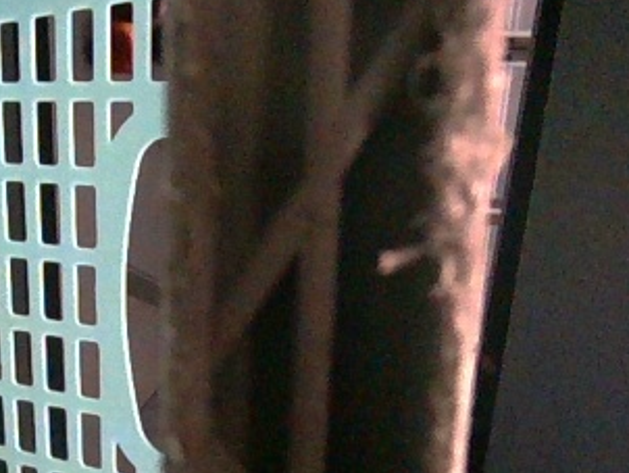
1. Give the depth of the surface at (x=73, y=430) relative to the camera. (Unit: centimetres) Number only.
30.3
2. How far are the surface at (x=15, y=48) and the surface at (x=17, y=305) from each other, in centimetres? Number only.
9.3
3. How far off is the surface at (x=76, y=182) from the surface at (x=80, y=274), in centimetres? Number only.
3.3
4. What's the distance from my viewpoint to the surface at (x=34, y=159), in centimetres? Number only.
29.1
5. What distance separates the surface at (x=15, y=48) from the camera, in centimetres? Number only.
28.8
